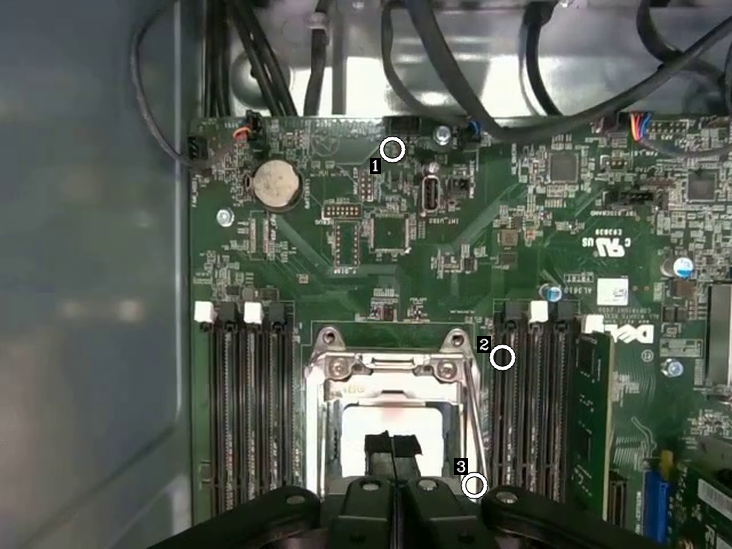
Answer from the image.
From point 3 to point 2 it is 0.058 m.
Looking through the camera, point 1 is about 0.196 m away.
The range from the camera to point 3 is 0.199 m.
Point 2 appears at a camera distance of 0.196 m.
